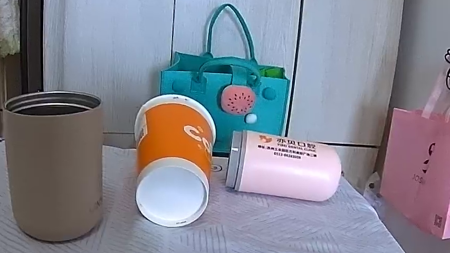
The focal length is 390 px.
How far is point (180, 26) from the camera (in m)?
0.964
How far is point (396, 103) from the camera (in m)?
1.066
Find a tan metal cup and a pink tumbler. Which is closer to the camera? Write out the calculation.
Tan metal cup: pixel (54, 166), depth ≈ 25.5 cm
Pink tumbler: pixel (282, 165), depth ≈ 35.8 cm
Comparison: 25.5 < 35.8
Closer to the camera: tan metal cup
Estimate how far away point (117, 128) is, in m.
1.065
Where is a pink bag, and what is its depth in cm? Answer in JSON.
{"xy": [431, 175], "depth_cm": 77.0}
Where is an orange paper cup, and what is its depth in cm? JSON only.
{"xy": [172, 161], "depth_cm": 30.2}
